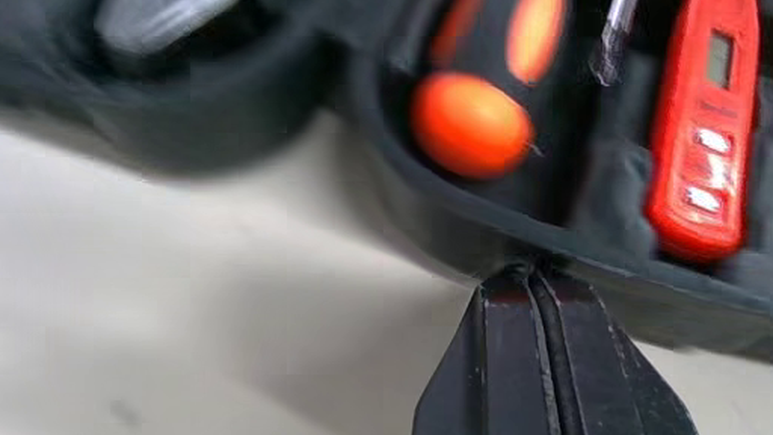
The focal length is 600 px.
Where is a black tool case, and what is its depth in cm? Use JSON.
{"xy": [340, 15], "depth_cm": 10.1}
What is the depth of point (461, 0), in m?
0.108
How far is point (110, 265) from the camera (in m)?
0.105
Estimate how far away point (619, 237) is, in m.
0.093
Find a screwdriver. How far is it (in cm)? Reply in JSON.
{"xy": [501, 33], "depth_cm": 10.2}
